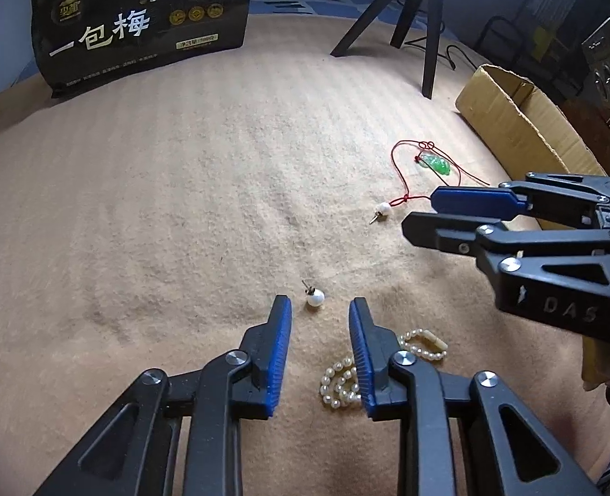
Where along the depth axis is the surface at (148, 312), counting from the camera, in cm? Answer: It's 12.9 cm away.
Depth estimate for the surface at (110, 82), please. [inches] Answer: About 8.0 in from the camera.
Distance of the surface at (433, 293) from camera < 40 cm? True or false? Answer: True.
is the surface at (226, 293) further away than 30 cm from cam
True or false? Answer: False.
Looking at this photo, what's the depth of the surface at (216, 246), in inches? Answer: Roughly 5.9 in.
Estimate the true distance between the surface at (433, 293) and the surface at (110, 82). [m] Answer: About 0.353 m.
